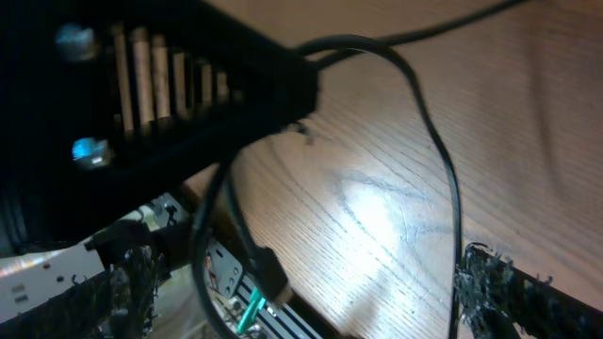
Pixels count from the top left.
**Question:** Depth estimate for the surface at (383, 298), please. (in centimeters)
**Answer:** 33.2 centimeters.

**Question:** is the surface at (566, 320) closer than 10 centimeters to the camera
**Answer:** Yes.

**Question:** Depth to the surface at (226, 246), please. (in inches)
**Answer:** 16.8 inches.

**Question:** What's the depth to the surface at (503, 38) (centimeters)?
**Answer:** 24.8 centimeters.

